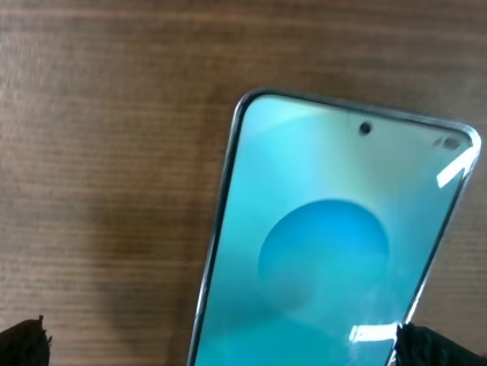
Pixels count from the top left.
<question>Estimate the straight-line distance from the gripper tips to the slim blue-screened smartphone near (x=346, y=173). Report lengths in inches. Round it.</question>
<answer>Approximately 2 in.</answer>
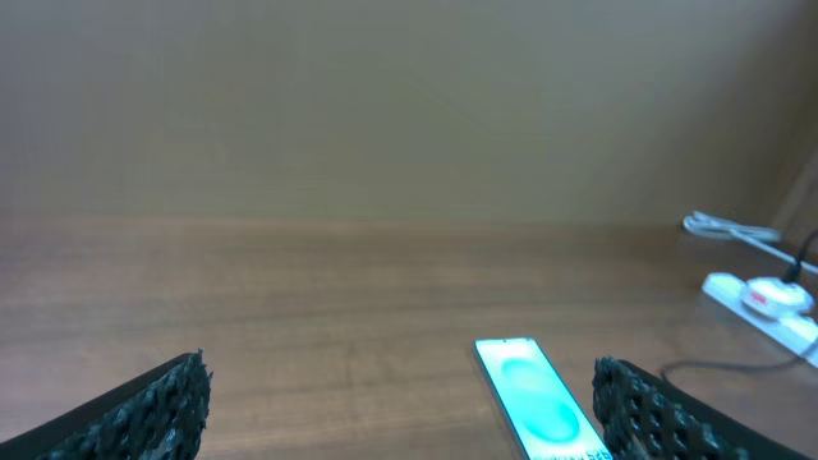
<question>Estimate the straight-line distance from the gripper tips to the slim blue-screened smartphone near (x=550, y=422). Report lengths in inches. Round it.</question>
<answer>Approximately 12 in.</answer>
